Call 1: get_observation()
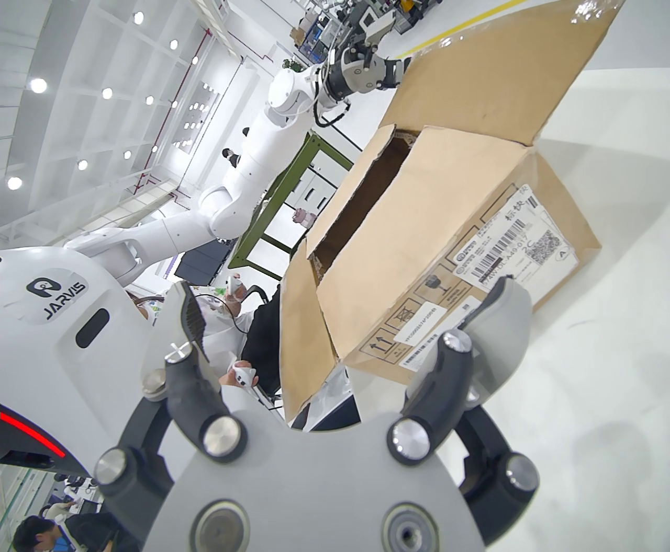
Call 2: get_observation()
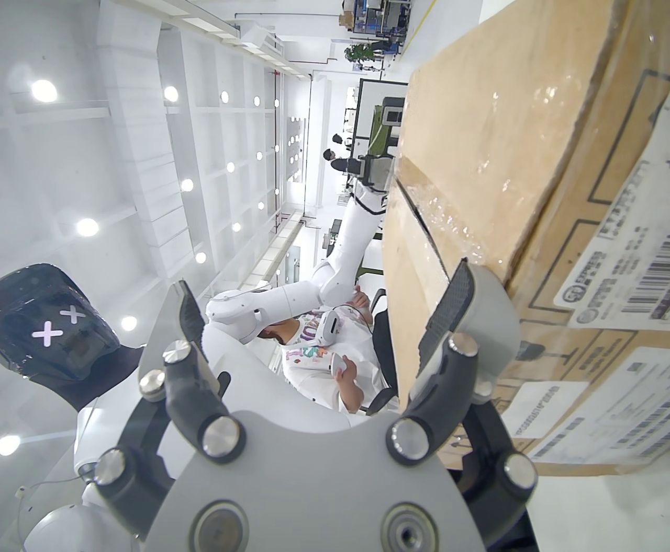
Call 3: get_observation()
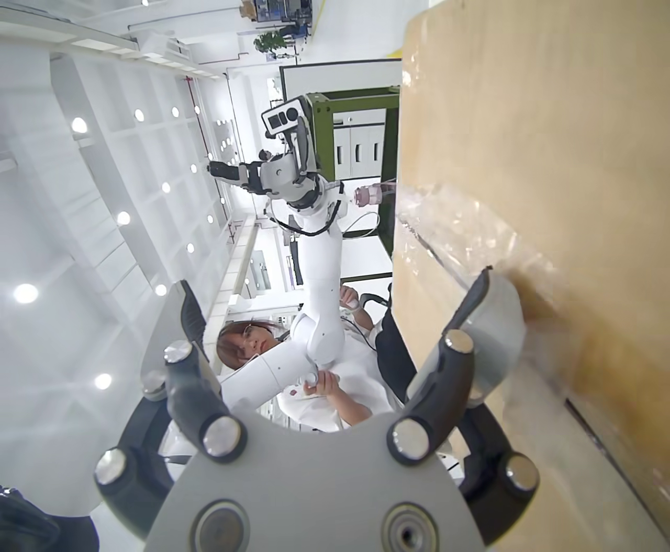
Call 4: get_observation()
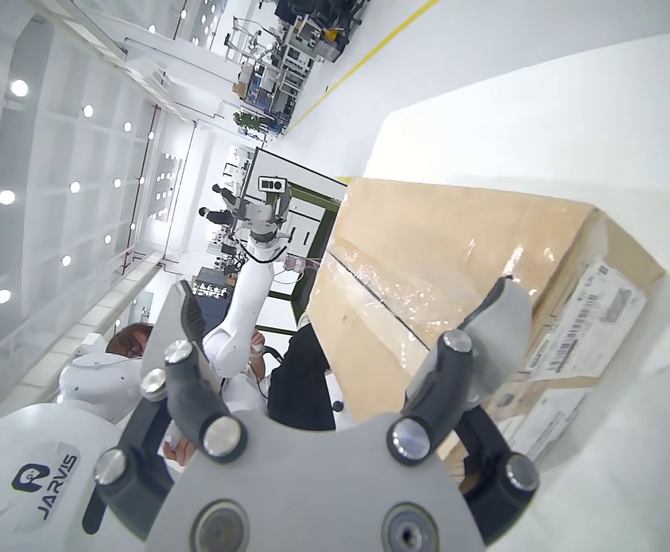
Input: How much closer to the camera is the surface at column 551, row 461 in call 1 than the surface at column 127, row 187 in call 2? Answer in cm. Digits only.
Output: 344
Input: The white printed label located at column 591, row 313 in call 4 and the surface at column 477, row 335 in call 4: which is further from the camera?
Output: white printed label located at column 591, row 313 in call 4
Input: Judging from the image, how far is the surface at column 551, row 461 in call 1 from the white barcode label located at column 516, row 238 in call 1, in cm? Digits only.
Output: 19
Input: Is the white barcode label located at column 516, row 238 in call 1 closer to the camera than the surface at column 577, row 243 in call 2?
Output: No.
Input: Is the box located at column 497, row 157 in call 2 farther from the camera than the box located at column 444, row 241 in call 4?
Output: No.
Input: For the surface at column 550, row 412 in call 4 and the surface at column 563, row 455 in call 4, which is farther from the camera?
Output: surface at column 563, row 455 in call 4
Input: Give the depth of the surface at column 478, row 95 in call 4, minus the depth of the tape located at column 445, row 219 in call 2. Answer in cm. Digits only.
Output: 26
